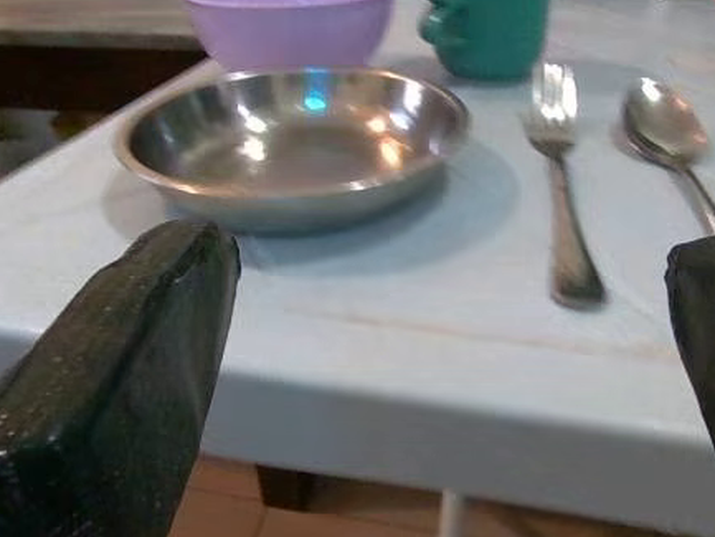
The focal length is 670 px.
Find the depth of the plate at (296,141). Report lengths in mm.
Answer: 339 millimetres.
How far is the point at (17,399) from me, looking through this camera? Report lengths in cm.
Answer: 6.2 centimetres.
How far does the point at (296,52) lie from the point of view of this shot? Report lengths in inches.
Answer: 15.1 inches.
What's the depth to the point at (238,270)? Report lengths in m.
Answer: 0.106 metres.
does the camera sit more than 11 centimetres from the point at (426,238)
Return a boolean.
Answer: True
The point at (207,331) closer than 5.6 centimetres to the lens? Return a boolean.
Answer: False
